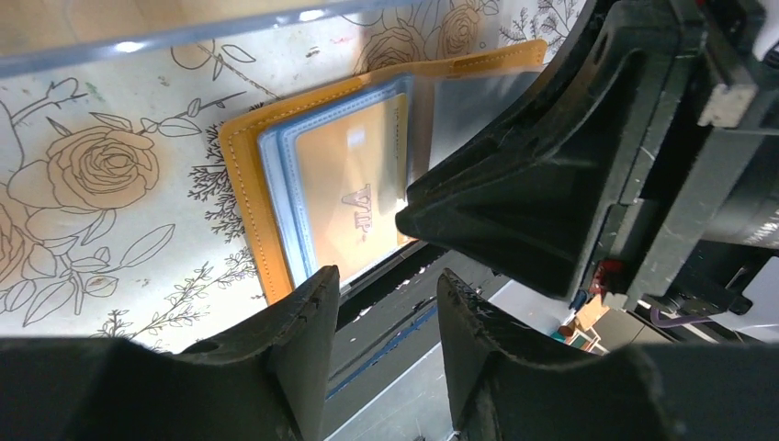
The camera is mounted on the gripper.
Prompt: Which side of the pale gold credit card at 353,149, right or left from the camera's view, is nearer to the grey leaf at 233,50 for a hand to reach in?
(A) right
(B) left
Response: (B)

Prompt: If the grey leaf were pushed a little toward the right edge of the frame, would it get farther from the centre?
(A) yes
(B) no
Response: (B)

